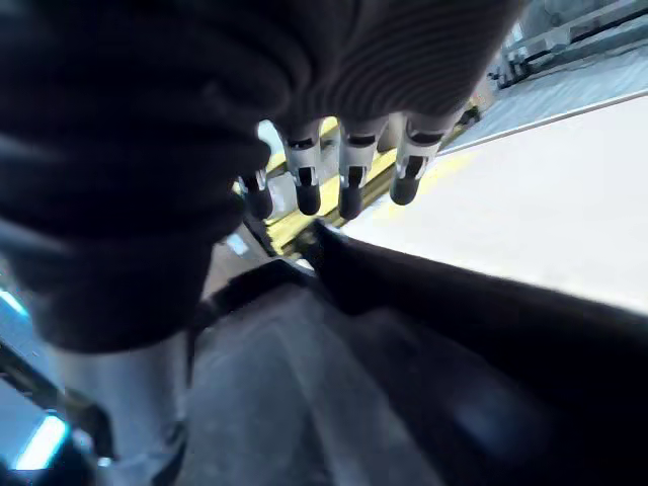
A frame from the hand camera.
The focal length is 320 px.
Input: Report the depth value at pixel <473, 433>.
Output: I'd say 10.1 cm.
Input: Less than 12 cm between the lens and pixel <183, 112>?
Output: Yes.
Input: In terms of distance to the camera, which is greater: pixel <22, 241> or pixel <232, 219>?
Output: I'd go with pixel <232, 219>.
